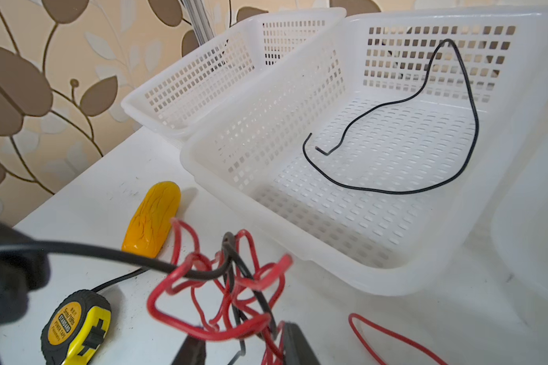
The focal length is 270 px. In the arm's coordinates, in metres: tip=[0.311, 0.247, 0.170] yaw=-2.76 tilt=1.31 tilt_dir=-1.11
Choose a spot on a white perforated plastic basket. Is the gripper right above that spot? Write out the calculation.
White perforated plastic basket: at (386, 241)
Spot straight below the gripper: (240, 339)
Offset right in the image ≈ 0.106 m
Offset up in the image ≈ 0.125 m
Image right, in the arm's axes = (cos(yaw), sin(yaw)) = (cos(-2.76), sin(-2.76)) = (-0.928, -0.372)
Image up, in the arm's axes = (-sin(yaw), cos(yaw)) = (0.372, -0.928)
Move = offset right * image right + offset up * image up = 0.106 * (-0.928, -0.372) + 0.125 * (0.372, -0.928) = (-0.052, -0.155) m
Goal = tip + move = (0.311, 0.247) + (-0.052, -0.155) = (0.259, 0.092) m
Distance to move = sqrt((-0.052)^2 + (-0.155)^2) = 0.163 m
Lined up (within 0.02 m)? 0.163 >= 0.02, so no
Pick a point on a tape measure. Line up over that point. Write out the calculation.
Tape measure: at (73, 332)
Spot straight below the gripper: (240, 339)
Offset right in the image ≈ -0.217 m
Offset up in the image ≈ 0.074 m
Image right, in the arm's axes = (cos(yaw), sin(yaw)) = (cos(-2.76), sin(-2.76)) = (-0.928, -0.372)
Image up, in the arm's axes = (-sin(yaw), cos(yaw)) = (0.372, -0.928)
Move = offset right * image right + offset up * image up = -0.217 * (-0.928, -0.372) + 0.074 * (0.372, -0.928) = (0.229, 0.012) m
Goal = tip + move = (0.311, 0.247) + (0.229, 0.012) = (0.540, 0.259) m
Distance to move = sqrt(0.229^2 + 0.012^2) = 0.229 m
Lined up before moving (within 0.02 m)? 0.229 >= 0.02, so no
